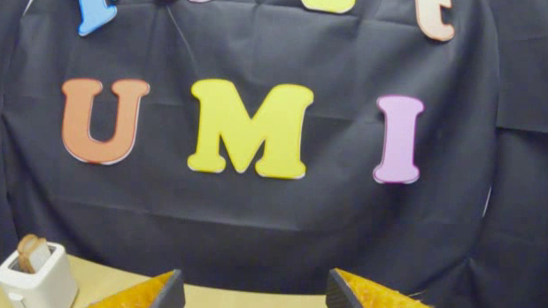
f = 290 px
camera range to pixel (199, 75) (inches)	30.4
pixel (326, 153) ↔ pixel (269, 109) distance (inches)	8.6
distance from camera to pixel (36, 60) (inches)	26.7
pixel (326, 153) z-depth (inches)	31.9
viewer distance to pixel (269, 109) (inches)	31.1
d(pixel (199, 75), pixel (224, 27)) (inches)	7.3
